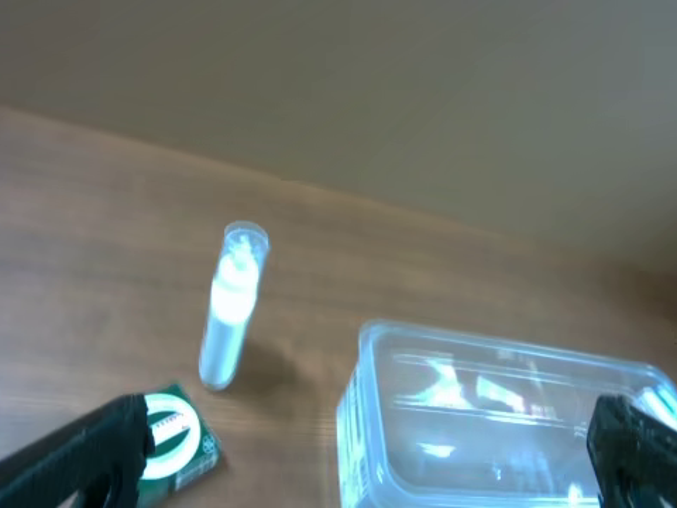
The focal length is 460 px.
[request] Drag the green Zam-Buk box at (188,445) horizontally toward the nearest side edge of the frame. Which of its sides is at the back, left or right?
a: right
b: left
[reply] a
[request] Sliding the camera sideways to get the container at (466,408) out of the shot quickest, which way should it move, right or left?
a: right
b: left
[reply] b
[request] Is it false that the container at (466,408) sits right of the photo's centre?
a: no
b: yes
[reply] a
